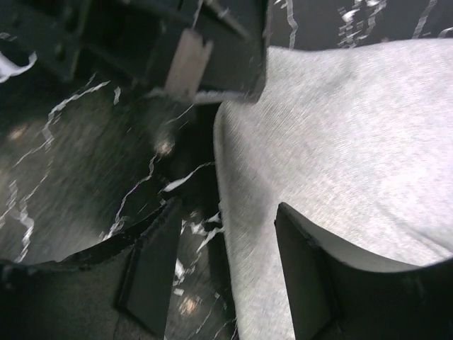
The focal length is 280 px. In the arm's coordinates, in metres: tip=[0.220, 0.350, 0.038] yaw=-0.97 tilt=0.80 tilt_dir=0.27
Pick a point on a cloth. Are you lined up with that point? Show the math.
Cloth: at (386, 190)
Where the gripper would land, going straight down: (212, 198)
Error right in the picture ≈ 0.148 m
Error up in the picture ≈ -0.007 m (measured in the arm's xy plane; from this camera angle, the point appears above the landing spot)
Picture right, in the arm's axes = (cos(yaw), sin(yaw)) = (cos(-0.97), sin(-0.97)) = (0.565, -0.825)
Picture up, in the arm's axes = (-sin(yaw), cos(yaw)) = (0.825, 0.565)
Move = error right × picture right + error up × picture up = 0.148 × (0.565, -0.825) + (-0.007) × (0.825, 0.565) = (0.078, -0.126) m
Target = tip + move = (0.220, 0.350) + (0.078, -0.126) = (0.298, 0.224) m
Distance to move = √(0.078² + (-0.126)²) = 0.148 m
Lined up (within 0.02 m)? 0.148 ≥ 0.02, so no
